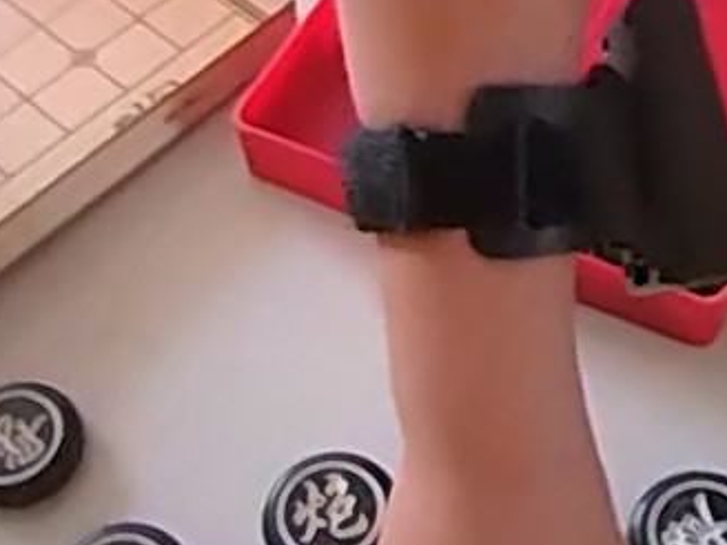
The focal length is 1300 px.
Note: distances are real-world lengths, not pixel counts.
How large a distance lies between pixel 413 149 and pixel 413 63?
0.02m

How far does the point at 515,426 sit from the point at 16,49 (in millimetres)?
319

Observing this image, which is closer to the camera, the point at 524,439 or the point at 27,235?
the point at 524,439

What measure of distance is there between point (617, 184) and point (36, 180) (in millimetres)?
264

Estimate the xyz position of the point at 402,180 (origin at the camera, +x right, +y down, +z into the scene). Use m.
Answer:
(0.008, -0.019, 0.272)

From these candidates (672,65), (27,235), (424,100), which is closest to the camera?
(424,100)

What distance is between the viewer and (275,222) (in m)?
0.51

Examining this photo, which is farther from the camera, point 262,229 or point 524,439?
point 262,229

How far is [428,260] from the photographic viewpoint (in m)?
0.28

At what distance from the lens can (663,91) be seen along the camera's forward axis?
0.31 metres

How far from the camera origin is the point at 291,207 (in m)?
0.51

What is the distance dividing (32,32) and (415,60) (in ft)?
0.97

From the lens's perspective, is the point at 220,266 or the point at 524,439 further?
the point at 220,266

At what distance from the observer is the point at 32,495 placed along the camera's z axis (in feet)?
1.45

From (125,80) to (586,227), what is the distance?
0.891 feet

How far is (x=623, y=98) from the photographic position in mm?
300

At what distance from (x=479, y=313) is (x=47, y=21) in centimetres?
31.3

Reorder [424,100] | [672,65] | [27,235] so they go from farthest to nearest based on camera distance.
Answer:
[27,235] → [672,65] → [424,100]

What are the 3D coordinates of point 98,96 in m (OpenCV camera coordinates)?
(-0.101, -0.067, 0.506)

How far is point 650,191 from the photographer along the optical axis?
301 millimetres

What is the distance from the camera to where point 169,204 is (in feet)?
1.70

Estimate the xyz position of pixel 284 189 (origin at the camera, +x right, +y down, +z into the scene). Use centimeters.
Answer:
(-3.1, -3.2, 51.3)

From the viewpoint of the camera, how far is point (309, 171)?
20.09 inches
